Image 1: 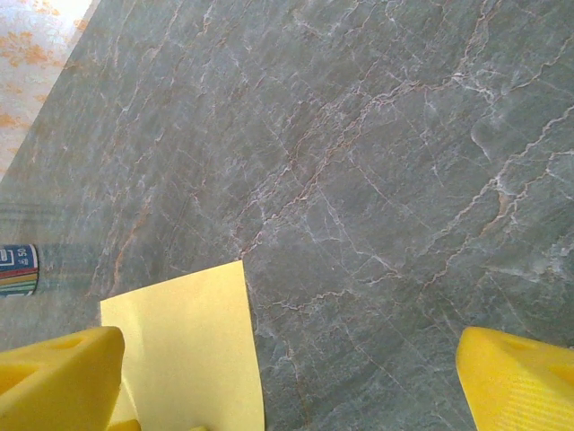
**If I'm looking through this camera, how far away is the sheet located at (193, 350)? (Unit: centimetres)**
22.9 cm.

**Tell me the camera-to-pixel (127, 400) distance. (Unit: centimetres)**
27.6 cm.

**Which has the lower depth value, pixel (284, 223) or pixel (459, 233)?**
Pixel (459, 233).

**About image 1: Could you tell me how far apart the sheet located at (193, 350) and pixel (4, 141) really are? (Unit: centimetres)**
51.9 cm.

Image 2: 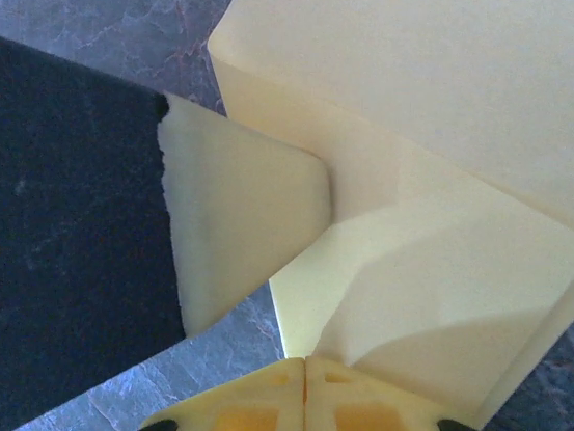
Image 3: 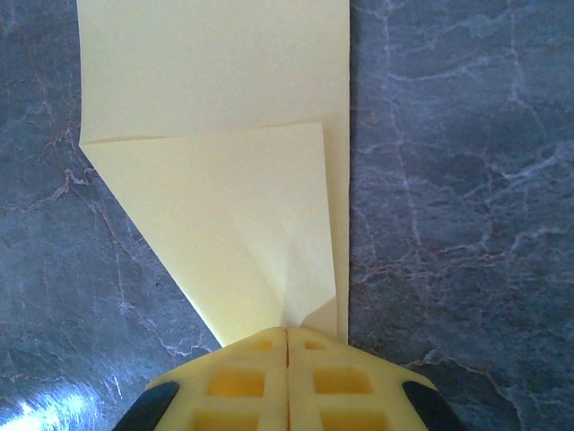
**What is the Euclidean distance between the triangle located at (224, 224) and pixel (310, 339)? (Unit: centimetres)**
3.8 cm.

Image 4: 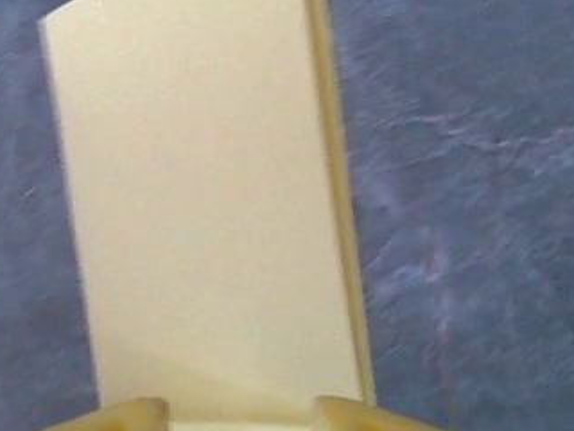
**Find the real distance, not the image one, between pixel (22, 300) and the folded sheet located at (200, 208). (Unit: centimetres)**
10.7 cm.

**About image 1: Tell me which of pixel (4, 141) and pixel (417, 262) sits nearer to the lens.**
Pixel (417, 262).

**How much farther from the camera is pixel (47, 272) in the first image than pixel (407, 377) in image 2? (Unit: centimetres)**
33.8 cm.

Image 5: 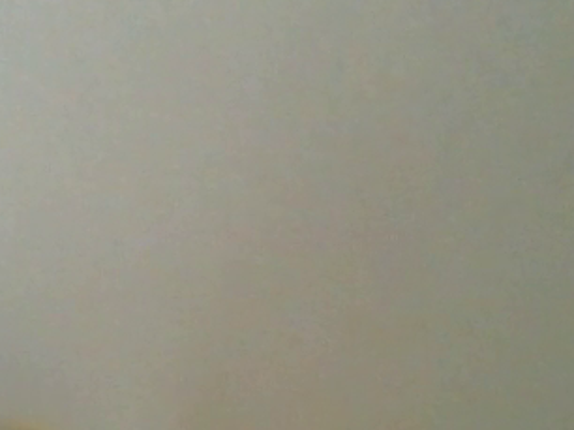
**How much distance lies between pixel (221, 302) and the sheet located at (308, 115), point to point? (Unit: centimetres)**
2.4 cm.

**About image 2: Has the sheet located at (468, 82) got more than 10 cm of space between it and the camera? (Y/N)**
N.

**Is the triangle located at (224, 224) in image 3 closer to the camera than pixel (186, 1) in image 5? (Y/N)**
N.

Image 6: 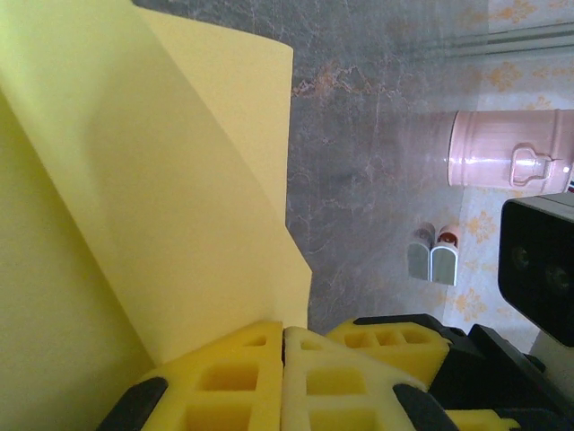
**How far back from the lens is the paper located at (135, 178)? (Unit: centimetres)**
6.3 cm.

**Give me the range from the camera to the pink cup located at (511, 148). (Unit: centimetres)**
36.8 cm.

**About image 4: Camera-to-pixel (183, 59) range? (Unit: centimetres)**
16.7 cm.

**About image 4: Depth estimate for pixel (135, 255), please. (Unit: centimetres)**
19.2 cm.

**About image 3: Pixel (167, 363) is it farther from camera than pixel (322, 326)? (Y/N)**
Y.

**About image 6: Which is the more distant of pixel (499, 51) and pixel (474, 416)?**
Pixel (499, 51).

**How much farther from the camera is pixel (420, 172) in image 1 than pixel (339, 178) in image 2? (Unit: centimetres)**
5.6 cm.

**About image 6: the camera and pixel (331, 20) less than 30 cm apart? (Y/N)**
Y.

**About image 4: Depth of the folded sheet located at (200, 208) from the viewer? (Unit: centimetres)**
17.1 cm.

